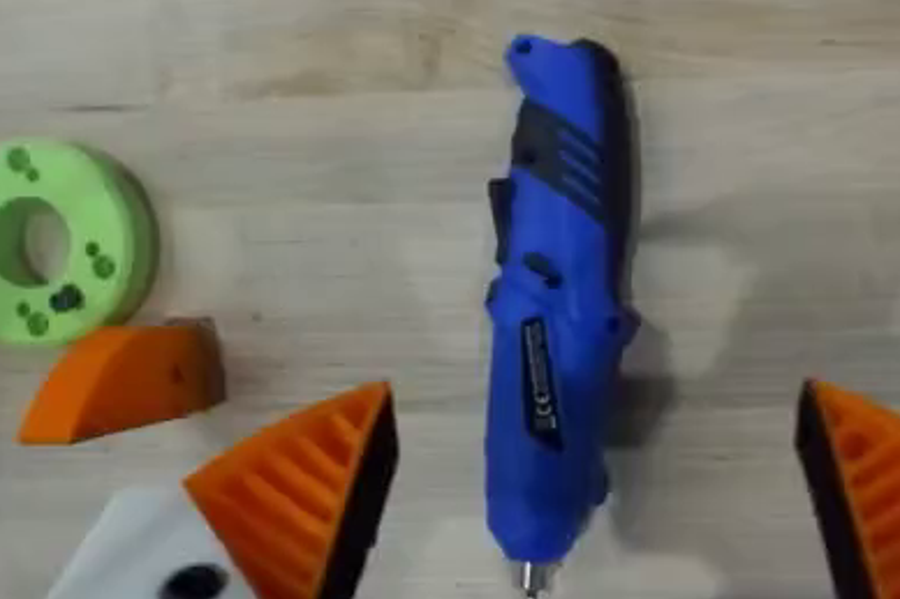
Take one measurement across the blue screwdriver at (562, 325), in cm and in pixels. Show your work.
Physical size ≈ 19.5 cm
Edge pixels: (562, 45), (562, 556)
Size in pixels = 556 - 45 = 511 px
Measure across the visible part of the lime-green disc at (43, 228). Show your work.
Physical size ≈ 8.5 cm
Edge pixels: (43, 139), (43, 343)
Size in pixels = 343 - 139 = 204 px
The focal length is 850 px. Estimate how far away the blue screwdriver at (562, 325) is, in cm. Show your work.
Distance from the camera = focal length * physical size / size in pixels = 850 * 19.5 / 511 = 32.4 cm
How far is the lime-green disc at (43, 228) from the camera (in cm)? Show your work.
Distance from the camera = focal length * physical size / size in pixels = 850 * 8.5 / 204 = 35.4 cm
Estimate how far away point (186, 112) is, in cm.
36.6
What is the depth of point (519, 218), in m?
0.323
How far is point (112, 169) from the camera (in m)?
0.359
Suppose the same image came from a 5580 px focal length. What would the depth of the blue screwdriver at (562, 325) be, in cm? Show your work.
Distance from the camera = focal length * physical size / size in pixels = 5580 * 19.5 / 511 = 212.9 cm
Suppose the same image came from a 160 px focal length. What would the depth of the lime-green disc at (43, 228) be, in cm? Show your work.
Distance from the camera = focal length * physical size / size in pixels = 160 * 8.5 / 204 = 6.7 cm
